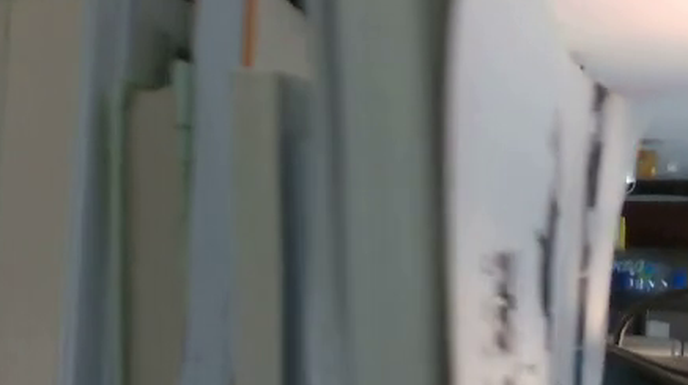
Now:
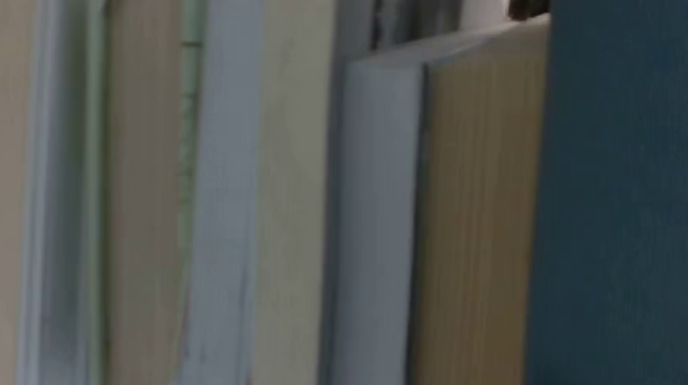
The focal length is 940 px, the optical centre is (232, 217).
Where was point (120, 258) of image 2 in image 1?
[135, 289]
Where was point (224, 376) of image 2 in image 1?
[212, 371]
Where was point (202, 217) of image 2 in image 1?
[194, 251]
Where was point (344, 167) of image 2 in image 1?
[294, 208]
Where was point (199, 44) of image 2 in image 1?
[189, 127]
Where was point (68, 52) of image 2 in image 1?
[97, 137]
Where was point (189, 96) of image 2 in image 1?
[183, 164]
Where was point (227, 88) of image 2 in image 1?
[209, 156]
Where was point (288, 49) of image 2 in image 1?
[250, 124]
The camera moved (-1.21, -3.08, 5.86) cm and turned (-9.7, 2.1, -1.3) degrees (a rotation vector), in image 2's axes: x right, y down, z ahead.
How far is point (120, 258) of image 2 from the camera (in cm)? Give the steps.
In image 1: (135, 289)
Lens distortion: small
Corrected for the turn = (135, 289) rotated by (9.7, -2.1, 1.3) degrees = (100, 127)
Parallax in y = 127 - 258 = -131 px
Pixels from centre = 127 - 217 = -90 px
Depth = (focal length × move down - pixels from centre × move ahead) / parallax = (940 × (-3.08) - (-90) × 5.86) / (-131) = (-2895.2 - (-527.4)) / (-131) = -2367.8 / (-131) = 18.1 cm
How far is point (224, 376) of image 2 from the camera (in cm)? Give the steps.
In image 1: (212, 371)
Lens distortion: small
Corrected for the turn = (212, 371) rotated by (9.7, -2.1, 1.3) degrees = (176, 210)
Parallax in y = 210 - 376 = -166 px
Pixels from centre = 210 - 217 = -7 px
Depth = (focal length × move down - pixels from centre × move ahead) / parallax = (940 × (-3.08) - (-7) × 5.86) / (-166) = (-2895.2 - (-41.02)) / (-166) = -2854.18 / (-166) = 17.2 cm
